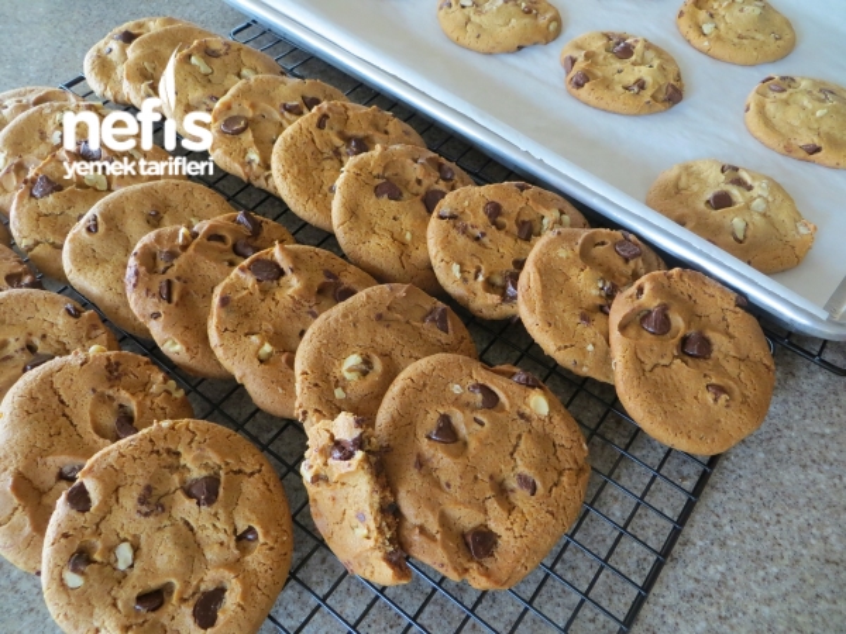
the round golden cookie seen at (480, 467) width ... 0.076 m
